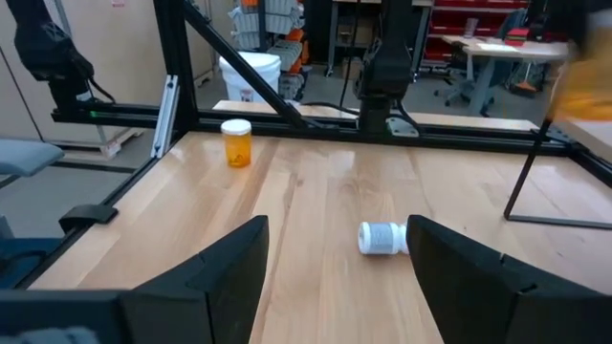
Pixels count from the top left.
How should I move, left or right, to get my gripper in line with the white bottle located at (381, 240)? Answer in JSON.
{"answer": "right"}

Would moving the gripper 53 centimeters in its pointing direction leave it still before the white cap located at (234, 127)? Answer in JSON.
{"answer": false}

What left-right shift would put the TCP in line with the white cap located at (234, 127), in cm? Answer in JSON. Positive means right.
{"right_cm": -12.2}

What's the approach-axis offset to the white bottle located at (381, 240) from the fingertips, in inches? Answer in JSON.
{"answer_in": 7.4}

